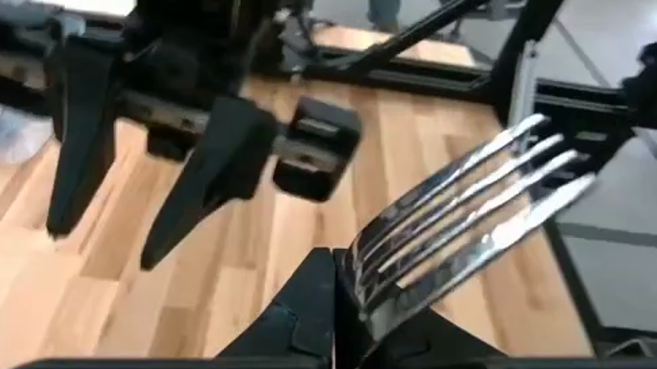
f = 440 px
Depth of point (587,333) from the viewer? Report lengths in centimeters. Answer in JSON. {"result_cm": 43.9}
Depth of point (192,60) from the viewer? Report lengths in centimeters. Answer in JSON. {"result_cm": 20.0}
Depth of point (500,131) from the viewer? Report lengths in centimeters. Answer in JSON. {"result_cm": 65.6}
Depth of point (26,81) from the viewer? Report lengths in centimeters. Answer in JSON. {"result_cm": 20.2}
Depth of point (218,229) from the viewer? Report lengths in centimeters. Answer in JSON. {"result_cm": 44.6}
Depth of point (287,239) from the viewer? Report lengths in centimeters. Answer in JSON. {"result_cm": 45.3}
